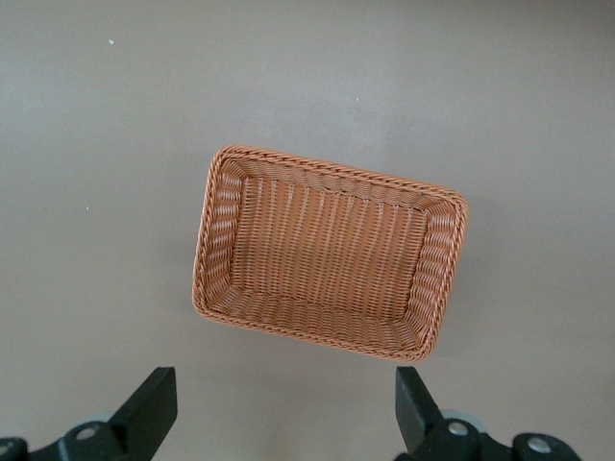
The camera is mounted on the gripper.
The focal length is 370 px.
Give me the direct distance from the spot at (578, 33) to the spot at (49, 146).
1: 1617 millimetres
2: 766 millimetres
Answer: 2: 766 millimetres
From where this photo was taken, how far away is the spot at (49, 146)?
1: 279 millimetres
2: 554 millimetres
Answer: 2: 554 millimetres
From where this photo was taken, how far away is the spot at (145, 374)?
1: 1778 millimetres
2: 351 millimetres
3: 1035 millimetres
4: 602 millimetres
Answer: 4: 602 millimetres
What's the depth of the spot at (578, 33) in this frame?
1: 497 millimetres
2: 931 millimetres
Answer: 1: 497 millimetres
